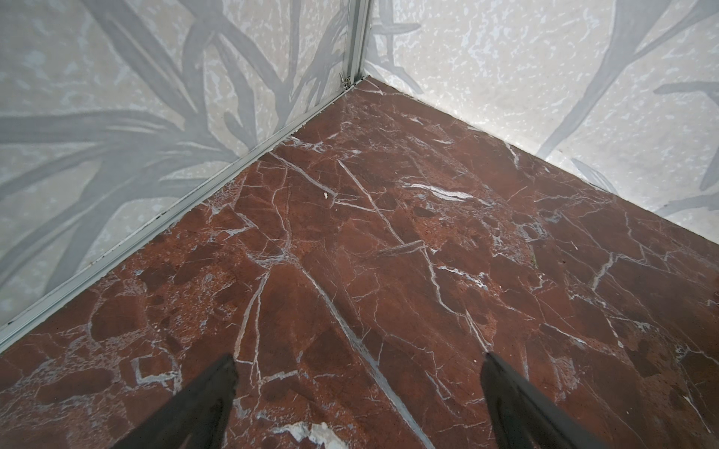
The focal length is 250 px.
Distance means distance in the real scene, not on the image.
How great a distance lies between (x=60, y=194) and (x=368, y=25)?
48.4 centimetres

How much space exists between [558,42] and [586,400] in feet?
1.392

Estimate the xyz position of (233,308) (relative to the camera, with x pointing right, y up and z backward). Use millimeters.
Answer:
(-106, -68, -214)

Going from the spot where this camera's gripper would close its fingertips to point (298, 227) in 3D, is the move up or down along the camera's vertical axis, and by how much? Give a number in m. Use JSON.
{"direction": "up", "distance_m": 0.046}

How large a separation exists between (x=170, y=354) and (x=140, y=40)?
0.246 m

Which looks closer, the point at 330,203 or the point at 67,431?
the point at 67,431

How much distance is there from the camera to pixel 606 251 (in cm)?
33.0

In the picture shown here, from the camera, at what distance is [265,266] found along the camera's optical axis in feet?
0.787

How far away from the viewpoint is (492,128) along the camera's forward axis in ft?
1.516

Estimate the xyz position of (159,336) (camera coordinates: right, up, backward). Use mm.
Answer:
(-153, -82, -194)

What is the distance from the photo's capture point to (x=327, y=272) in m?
0.247

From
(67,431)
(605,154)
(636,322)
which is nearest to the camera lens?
(67,431)

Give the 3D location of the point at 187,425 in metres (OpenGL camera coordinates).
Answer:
(-0.046, -0.051, -0.068)

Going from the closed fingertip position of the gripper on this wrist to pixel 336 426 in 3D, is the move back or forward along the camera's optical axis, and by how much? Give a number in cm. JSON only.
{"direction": "forward", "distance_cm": 8.8}

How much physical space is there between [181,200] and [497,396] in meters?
0.370

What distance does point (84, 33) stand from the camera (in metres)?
0.187

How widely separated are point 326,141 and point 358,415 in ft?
0.976

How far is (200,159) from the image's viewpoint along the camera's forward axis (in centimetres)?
32.2

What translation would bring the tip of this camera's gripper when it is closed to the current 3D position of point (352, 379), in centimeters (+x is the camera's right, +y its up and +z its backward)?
(-0.4, -6.5, -10.6)

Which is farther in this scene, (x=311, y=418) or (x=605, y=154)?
(x=605, y=154)

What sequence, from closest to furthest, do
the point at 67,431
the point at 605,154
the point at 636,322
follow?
the point at 67,431
the point at 636,322
the point at 605,154

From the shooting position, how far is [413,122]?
42.2 centimetres

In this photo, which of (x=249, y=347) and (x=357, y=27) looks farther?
(x=357, y=27)

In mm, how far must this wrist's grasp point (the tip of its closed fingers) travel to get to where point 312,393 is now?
124

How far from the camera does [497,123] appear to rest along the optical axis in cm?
46.4

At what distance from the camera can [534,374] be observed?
0.226 metres

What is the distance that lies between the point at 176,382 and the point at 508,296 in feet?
0.995
